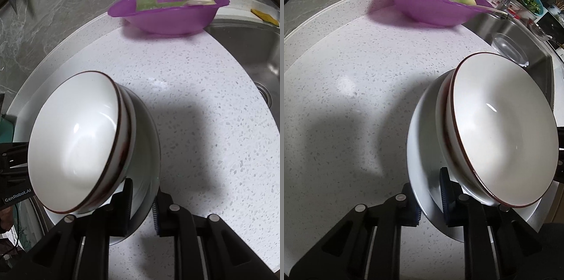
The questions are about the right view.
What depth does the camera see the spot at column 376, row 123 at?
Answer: 129 mm from the camera.
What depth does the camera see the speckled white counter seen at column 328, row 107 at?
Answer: 121 mm from the camera.
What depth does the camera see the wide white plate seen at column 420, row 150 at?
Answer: 97 mm from the camera.
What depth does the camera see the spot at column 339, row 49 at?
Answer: 137 mm from the camera.
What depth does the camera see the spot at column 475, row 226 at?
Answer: 51 mm from the camera.
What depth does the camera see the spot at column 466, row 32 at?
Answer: 196 mm from the camera.
